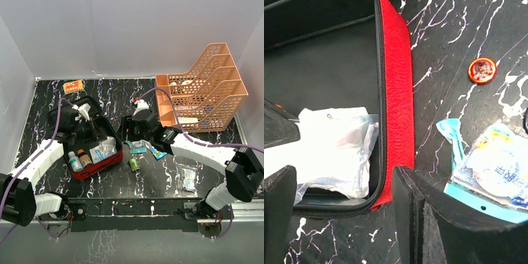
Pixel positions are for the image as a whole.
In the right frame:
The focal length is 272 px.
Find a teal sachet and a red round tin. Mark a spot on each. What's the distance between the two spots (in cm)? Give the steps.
Teal sachet: pixel (495, 172), depth ≈ 24.0 cm
Red round tin: pixel (481, 70), depth ≈ 25.9 cm
Difference across the image ≈ 9.5 cm
Depth difference = 25.9 - 24.0 = 1.9 cm
Total distance = √(difference across the image² + depth difference²) = √(9.5² + 1.9²) = 9.7 cm
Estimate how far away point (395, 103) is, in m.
0.239
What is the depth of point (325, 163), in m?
0.271
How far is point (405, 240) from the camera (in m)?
0.114
